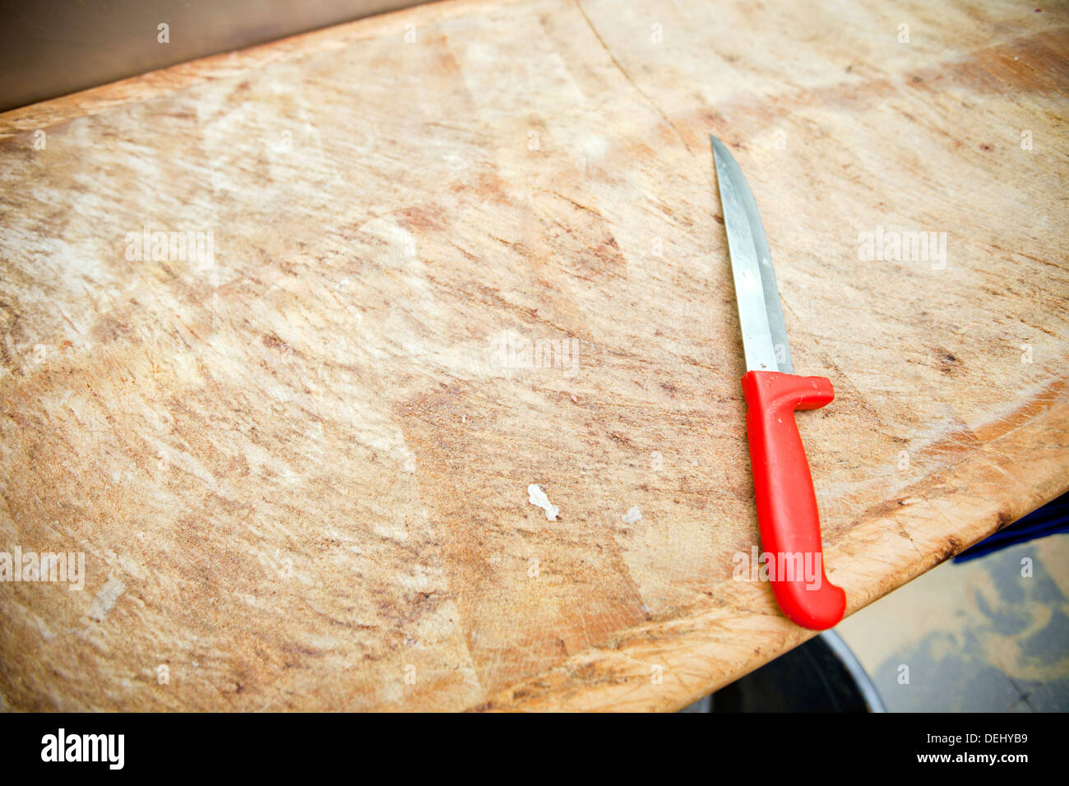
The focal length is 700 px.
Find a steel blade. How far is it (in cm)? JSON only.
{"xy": [752, 270], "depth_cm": 40.8}
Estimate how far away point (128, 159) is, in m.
0.470
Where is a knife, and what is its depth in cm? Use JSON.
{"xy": [774, 417], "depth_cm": 35.9}
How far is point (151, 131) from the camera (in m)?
0.486
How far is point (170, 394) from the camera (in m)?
0.380
